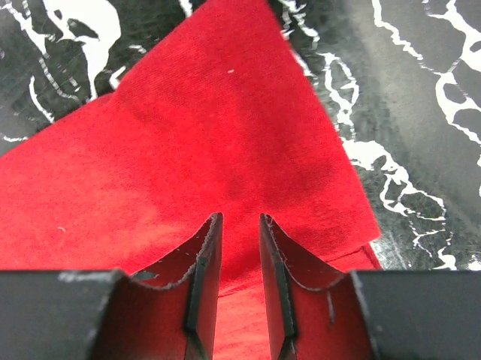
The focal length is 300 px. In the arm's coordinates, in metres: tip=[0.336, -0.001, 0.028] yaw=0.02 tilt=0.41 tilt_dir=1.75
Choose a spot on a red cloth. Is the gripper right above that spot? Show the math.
Red cloth: pixel (216, 125)
Spot straight below the gripper: (241, 207)
Offset right in the picture ≈ -0.011 m
Offset up in the picture ≈ 0.046 m
Picture right, in the arm's axes = (cos(yaw), sin(yaw)) = (cos(0.02), sin(0.02)) = (1.000, 0.020)
Picture up, in the arm's axes = (-sin(yaw), cos(yaw)) = (-0.020, 1.000)
Move = offset right × picture right + offset up × picture up = -0.011 × (1.000, 0.020) + 0.046 × (-0.020, 1.000) = (-0.012, 0.046) m
Target = tip + move = (0.336, -0.001) + (-0.012, 0.046) = (0.324, 0.045) m
Length of the move = √((-0.012)² + 0.046²) = 0.048 m
Lined up (within 0.02 m)? 0.048 ≥ 0.02, so no
